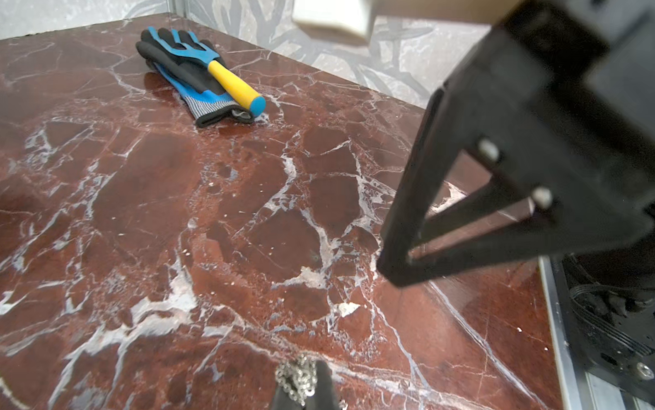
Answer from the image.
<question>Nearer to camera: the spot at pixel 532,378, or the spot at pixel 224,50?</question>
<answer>the spot at pixel 532,378</answer>
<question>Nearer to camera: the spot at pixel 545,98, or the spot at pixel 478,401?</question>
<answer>the spot at pixel 545,98</answer>
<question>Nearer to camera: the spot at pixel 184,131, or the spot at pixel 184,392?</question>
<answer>the spot at pixel 184,392</answer>
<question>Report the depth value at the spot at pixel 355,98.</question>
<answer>18.5 inches</answer>
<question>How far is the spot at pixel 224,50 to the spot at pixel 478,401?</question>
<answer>22.3 inches</answer>
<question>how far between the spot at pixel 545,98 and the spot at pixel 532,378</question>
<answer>7.8 inches</answer>
